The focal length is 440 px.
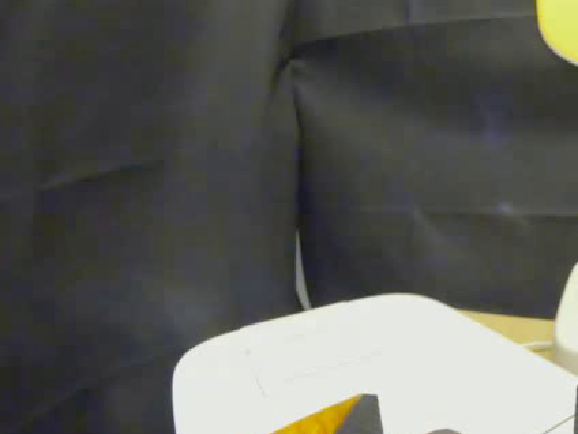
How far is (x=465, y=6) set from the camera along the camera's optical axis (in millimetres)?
541

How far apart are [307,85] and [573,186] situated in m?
0.494

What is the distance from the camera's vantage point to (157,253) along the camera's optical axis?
63.6cm

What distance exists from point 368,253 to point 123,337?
442mm

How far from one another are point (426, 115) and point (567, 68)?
22.8 centimetres

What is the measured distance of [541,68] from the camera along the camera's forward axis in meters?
0.477

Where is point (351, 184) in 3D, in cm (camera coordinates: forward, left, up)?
(73.5, -10.5, 6.1)

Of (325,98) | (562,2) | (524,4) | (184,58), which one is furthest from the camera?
(325,98)

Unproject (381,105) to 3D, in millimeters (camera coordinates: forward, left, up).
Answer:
(669, -140, 203)

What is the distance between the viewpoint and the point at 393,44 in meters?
0.637

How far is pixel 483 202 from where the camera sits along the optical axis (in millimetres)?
581

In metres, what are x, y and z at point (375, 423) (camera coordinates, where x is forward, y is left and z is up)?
(0.136, -0.024, -0.082)

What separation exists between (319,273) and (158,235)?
330mm

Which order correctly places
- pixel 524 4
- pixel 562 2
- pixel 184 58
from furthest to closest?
pixel 184 58 → pixel 524 4 → pixel 562 2

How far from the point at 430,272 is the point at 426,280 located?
1.9 cm

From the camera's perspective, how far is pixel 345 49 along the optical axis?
0.697 m

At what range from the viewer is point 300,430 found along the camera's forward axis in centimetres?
12.3

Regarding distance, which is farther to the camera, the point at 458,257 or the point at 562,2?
the point at 458,257

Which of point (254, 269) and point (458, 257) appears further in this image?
point (254, 269)

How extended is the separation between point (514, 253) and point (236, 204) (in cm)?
44.2

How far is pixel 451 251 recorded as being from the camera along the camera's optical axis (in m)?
0.636

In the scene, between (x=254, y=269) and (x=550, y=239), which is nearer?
(x=550, y=239)

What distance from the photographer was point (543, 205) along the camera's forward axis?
1.687 ft
